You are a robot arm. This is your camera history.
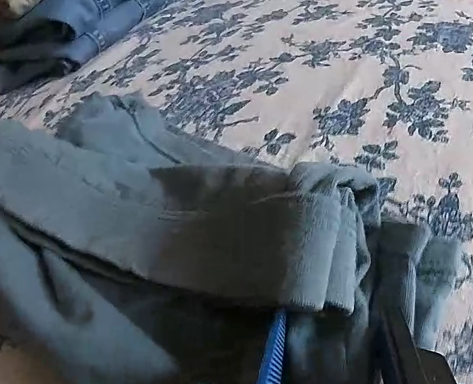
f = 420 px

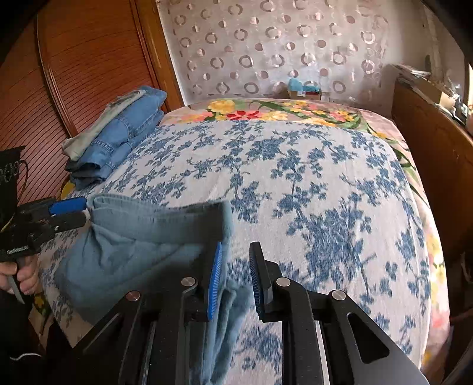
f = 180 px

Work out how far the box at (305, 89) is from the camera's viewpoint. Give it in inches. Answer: 55.4 in
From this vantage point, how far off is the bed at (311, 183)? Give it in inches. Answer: 8.4 in
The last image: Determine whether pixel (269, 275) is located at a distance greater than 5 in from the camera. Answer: no
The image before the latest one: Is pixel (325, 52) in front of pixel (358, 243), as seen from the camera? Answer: no
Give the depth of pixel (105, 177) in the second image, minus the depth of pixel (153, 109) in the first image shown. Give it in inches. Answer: 2.1 in
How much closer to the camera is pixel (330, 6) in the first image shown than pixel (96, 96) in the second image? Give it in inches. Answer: 11.1 in
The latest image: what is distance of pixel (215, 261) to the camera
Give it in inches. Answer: 3.7 in
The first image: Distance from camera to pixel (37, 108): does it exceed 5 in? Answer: yes
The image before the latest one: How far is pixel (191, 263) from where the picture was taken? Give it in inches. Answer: 5.6 in
